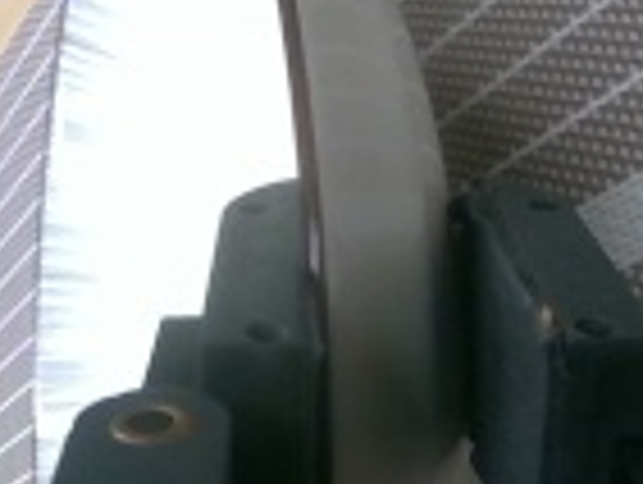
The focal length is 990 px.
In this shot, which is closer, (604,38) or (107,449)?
(107,449)

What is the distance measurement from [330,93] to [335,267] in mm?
16

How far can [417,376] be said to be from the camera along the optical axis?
0.288ft

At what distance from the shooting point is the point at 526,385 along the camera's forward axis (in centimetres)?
8.0

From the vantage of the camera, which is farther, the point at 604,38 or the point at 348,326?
the point at 604,38

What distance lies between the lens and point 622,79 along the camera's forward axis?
14.0cm

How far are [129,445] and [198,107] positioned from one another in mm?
147

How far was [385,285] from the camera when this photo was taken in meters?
0.09

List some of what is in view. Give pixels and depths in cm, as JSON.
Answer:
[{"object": "outer wall", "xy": [371, 98], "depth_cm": 9.3}]

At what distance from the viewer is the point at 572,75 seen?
147mm

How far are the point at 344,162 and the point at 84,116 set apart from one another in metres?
0.15

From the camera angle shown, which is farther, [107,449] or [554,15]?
[554,15]

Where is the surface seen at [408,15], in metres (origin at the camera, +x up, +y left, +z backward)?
(0.040, -0.015, -0.175)

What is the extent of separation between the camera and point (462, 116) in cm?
16.5

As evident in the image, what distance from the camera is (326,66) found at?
90mm

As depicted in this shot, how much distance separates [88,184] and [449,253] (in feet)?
0.49

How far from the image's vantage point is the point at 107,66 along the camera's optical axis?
21.7cm

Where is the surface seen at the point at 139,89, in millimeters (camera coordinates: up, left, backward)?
(34, 40, -216)
